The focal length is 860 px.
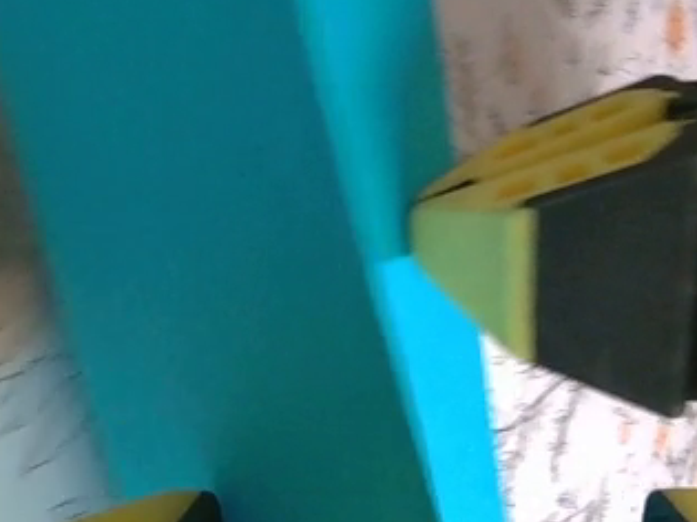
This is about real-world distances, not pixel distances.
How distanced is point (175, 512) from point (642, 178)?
0.357 ft

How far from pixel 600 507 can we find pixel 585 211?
172mm

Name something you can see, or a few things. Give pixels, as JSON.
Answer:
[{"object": "blue sheet", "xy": [144, 124]}]

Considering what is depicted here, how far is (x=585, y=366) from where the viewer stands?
0.581ft

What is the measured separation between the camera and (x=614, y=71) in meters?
0.286

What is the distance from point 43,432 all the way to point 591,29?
209 millimetres

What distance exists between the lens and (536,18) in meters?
0.243

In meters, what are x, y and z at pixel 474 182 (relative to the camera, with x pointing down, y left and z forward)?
(-0.017, -0.028, 0.189)

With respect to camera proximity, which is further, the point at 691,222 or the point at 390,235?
the point at 390,235

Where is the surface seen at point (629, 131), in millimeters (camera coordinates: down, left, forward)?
(-28, -61, 181)

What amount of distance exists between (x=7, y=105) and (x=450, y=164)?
0.370ft

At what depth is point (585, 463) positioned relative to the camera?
28.7 centimetres

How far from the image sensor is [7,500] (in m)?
0.134

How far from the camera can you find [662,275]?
0.539ft

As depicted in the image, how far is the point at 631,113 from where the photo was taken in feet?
0.603

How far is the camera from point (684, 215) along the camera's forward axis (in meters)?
0.158
